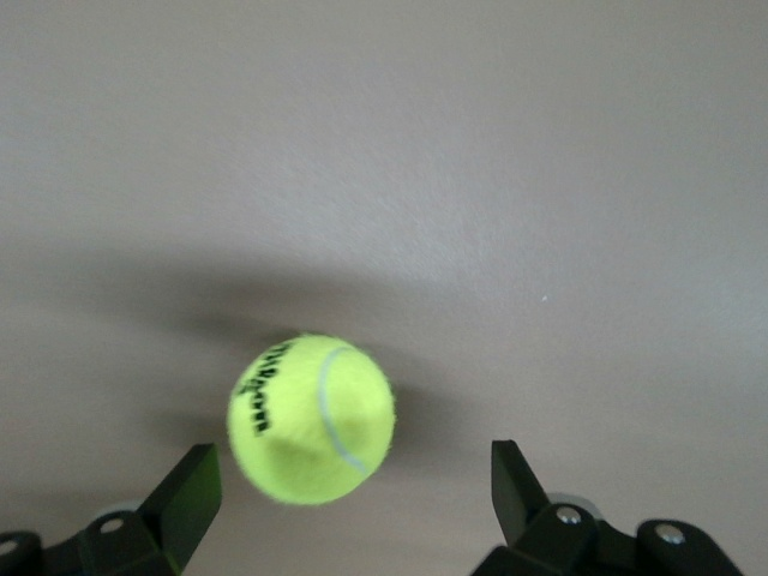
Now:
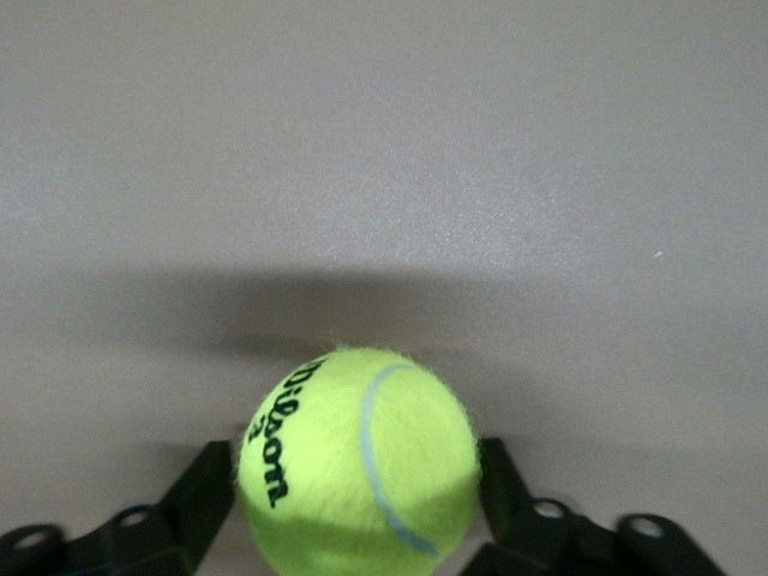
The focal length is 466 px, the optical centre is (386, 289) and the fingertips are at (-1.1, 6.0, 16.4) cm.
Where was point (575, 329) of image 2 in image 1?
[481, 342]
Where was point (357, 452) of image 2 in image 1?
[316, 401]
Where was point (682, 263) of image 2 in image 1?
[559, 307]
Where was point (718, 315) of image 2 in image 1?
[577, 345]
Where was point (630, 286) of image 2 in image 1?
[523, 317]
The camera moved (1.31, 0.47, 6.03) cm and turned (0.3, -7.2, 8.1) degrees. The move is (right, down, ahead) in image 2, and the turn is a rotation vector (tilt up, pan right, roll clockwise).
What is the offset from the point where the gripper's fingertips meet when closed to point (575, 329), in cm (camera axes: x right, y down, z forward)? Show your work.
Match in image 1: (481, 342)
Lens distortion: small
Corrected for the turn = (481, 342) rotated by (-0.3, 7.2, -8.1) degrees = (551, 328)
Disparity in x = 551 - 575 = -24 px
Pixels from centre = 551 - 386 = 165 px
Depth = (focal length × move right - pixels from centre × move ahead) / disparity = (466 × 1.31 - 165 × 6.03) / (-24) = (610.46 - 994.95) / (-24) = -384.49 / (-24) = 16.0 cm
Right of the camera = (x - centre x) × depth / focal length = (575 - 386) × 16.0 / 466 = 6.5 cm
Down from the camera = (y - centre y) × depth / focal length = (329 - 289) × 16.0 / 466 = 1.4 cm
Offset = (right, down, depth) - fingertips = (6.5, 1.4, 16.0) - (-1.1, 6.0, 16.4) = (7.6, -4.6, -0.4) cm
Would the fingertips close on that exact spot? no
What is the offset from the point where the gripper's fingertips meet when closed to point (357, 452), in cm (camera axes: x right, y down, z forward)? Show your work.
Match in image 1: (316, 401)
Lens distortion: small
Corrected for the turn = (316, 401) rotated by (-0.3, 7.2, -8.1) degrees = (391, 407)
Disparity in y = 407 - 452 = -45 px
Pixels from centre = 407 - 289 = 118 px
Depth = (focal length × move down - pixels from centre × move ahead) / disparity = (466 × 0.47 - 118 × 6.03) / (-45) = (219.02 - 711.54) / (-45) = -492.52 / (-45) = 10.9 cm
Right of the camera = (x - centre x) × depth / focal length = (357 - 386) × 10.9 / 466 = -0.7 cm
Down from the camera = (y - centre y) × depth / focal length = (452 - 289) × 10.9 / 466 = 3.8 cm
Offset = (right, down, depth) - fingertips = (-0.7, 3.8, 10.9) - (-1.1, 6.0, 16.4) = (0.4, -2.2, -5.5) cm
Would the fingertips close on that exact spot? no
